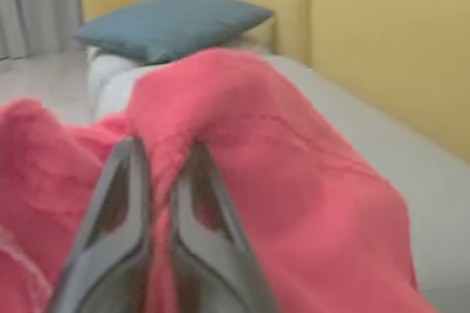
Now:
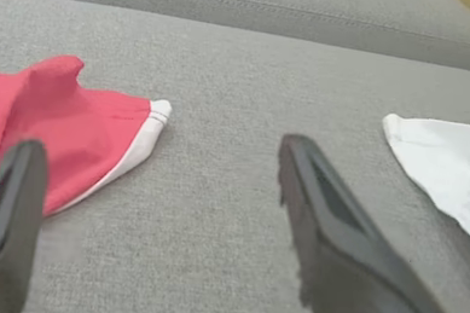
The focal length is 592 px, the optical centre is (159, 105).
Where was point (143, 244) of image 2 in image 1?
out of view
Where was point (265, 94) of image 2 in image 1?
out of view
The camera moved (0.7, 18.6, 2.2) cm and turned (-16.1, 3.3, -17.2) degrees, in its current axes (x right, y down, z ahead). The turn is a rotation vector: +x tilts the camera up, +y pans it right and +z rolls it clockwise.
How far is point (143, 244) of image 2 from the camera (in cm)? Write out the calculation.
In image 1: out of view, so can't triangulate
Depth ≈ 24.7 cm
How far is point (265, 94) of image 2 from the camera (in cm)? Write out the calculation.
In image 1: out of view, so can't triangulate
Depth ≈ 37.1 cm
